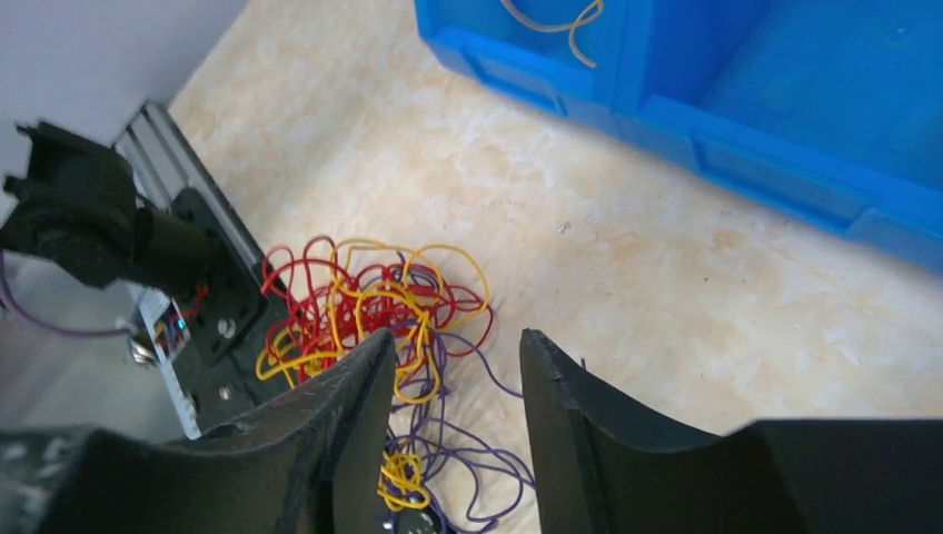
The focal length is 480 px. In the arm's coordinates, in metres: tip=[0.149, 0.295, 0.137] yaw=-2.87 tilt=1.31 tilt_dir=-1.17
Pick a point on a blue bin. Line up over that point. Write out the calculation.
Blue bin: at (777, 91)
Spot straight below the gripper: (570, 394)
Error right in the image: about 0.127 m
Error up in the image: about 0.145 m
Image right, in the arm's axes = (cos(yaw), sin(yaw)) = (cos(-2.87), sin(-2.87)) = (-0.963, -0.268)
Image up, in the arm's axes = (-sin(yaw), cos(yaw)) = (0.268, -0.963)
Move = error right * image right + error up * image up = 0.127 * (-0.963, -0.268) + 0.145 * (0.268, -0.963) = (-0.083, -0.174) m
New position = tip + move = (0.149, 0.295) + (-0.083, -0.174) = (0.066, 0.121) m
Length of the move = sqrt((-0.083)^2 + (-0.174)^2) = 0.193 m
Already lined up (within 0.02 m)? 0.193 >= 0.02, so no
